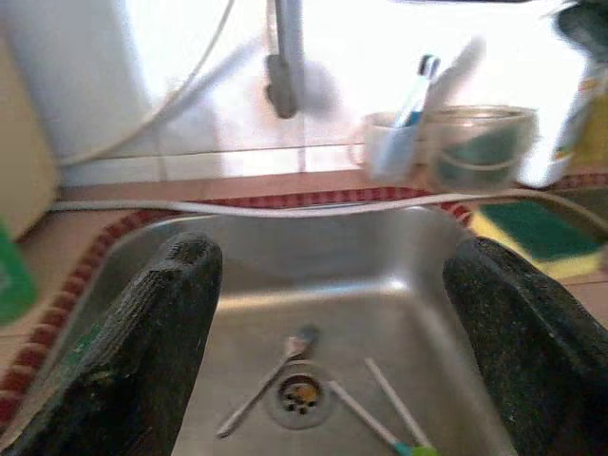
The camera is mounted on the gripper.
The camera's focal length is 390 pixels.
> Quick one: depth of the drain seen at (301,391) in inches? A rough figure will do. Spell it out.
seventeen inches
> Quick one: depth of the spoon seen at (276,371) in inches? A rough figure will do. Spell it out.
eighteen inches
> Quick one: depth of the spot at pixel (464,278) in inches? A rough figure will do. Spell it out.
four inches
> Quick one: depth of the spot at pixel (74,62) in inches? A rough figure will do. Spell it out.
seventeen inches
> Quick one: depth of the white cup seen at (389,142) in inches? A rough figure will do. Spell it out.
nineteen inches
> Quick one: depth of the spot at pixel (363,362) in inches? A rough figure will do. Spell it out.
eighteen inches
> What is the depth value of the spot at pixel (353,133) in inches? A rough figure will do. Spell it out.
twenty-one inches
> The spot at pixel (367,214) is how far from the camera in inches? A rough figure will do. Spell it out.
nineteen inches
